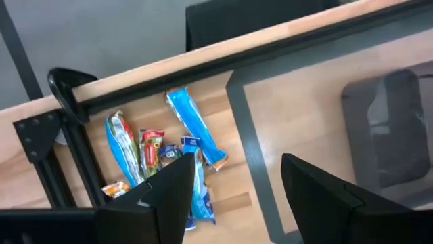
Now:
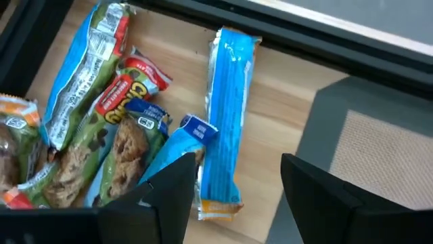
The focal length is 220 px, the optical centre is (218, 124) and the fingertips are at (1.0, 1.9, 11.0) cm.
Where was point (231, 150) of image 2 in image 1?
[209, 139]
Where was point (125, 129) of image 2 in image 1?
[164, 163]
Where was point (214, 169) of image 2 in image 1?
[209, 151]
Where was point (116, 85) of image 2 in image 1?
[147, 150]
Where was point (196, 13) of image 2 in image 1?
[149, 93]
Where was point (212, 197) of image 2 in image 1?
[215, 160]
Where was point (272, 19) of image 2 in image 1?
[185, 74]
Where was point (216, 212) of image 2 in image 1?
[220, 164]
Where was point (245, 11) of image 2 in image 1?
[170, 79]
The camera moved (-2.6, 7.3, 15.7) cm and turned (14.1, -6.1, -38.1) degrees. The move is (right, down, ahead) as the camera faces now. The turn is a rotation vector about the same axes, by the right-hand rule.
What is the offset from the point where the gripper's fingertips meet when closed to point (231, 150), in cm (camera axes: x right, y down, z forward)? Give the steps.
Match in image 1: (209, 139)
Lens distortion: small
Without the rotation = (209, 139) rotated by (-14.1, 6.1, 38.1) degrees = (205, 190)
Parallax in y = 190 - 150 = 40 px
Pixels from centre = 190 - 124 = 66 px
Depth = (focal length · move down - pixels from centre · move ahead) / parallax = (220 · 7.3 - 66 · 15.7) / 40 = (1606 - 1036.2) / 40 = 569.8 / 40 = 14.2 cm
Right of the camera = (x - centre x) · depth / focal length = (231 - 218) · 14.2 / 220 = 0.8 cm
Down from the camera = (y - centre y) · depth / focal length = (150 - 124) · 14.2 / 220 = 1.7 cm
Offset = (right, down, depth) - fingertips = (0.8, 1.7, 14.2) - (1.0, 1.9, 11.0) = (-0.2, -0.2, 3.2) cm
If I closed now, would that point be between the fingertips? no
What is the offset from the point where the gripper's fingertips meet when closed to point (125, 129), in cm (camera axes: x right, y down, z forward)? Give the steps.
Match in image 1: (164, 163)
Lens distortion: small
Without the rotation = (164, 163) rotated by (-14.1, 6.1, 38.1) degrees = (154, 180)
Parallax in y = 180 - 129 = 51 px
Pixels from centre = 180 - 124 = 56 px
Depth = (focal length · move down - pixels from centre · move ahead) / parallax = (220 · 7.3 - 56 · 15.7) / 51 = (1606 - 879.2) / 51 = 726.8 / 51 = 14.3 cm
Right of the camera = (x - centre x) · depth / focal length = (125 - 218) · 14.3 / 220 = -6.0 cm
Down from the camera = (y - centre y) · depth / focal length = (129 - 124) · 14.3 / 220 = 0.3 cm
Offset = (right, down, depth) - fingertips = (-6.0, 0.3, 14.3) - (1.0, 1.9, 11.0) = (-7.0, -1.6, 3.3) cm
If I closed now, would that point be between the fingertips? no
